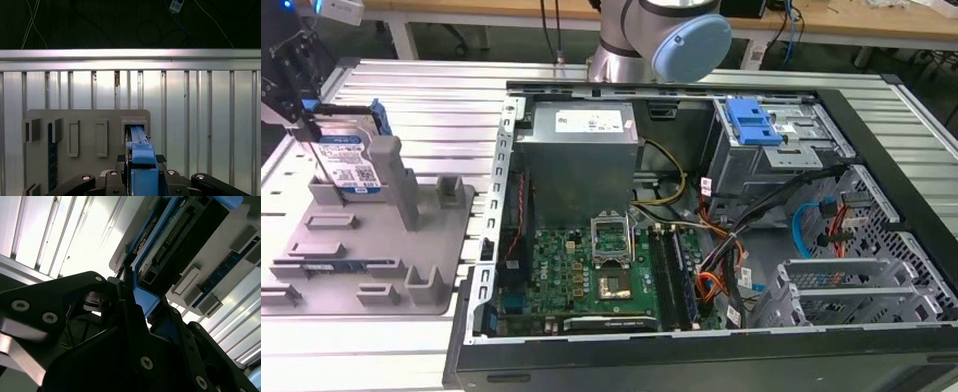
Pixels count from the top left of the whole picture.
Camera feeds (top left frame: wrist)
1. what depth is the disk near column 140, row 153 at
A. 18.5 centimetres
B. 8.4 centimetres
C. 12.4 centimetres
C
2. Does the bench near column 204, row 123 fall at a range of less than 17 centimetres from the camera?
A. No
B. Yes
A
3. Work out how far the fixture plate near column 88, row 135 is from the camera's viewpoint.
A. 12.9 centimetres
B. 27.0 centimetres
C. 6.2 centimetres
D. 56.6 centimetres
B
4. How much further from the lens than point column 120, row 110 is point column 98, row 28?
A. 82.4 centimetres
B. 174.0 centimetres
C. 39.1 centimetres
D. 367.3 centimetres
A
5. Which is closer to the camera if you compare point column 201, row 50 and point column 131, row 166?
A. point column 131, row 166
B. point column 201, row 50
A
6. Less than 40 centimetres between the lens and point column 64, row 86?
A. Yes
B. No
A
7. From the camera's point of view, is point column 9, row 63 more than 12 centimetres away?
A. Yes
B. No
A
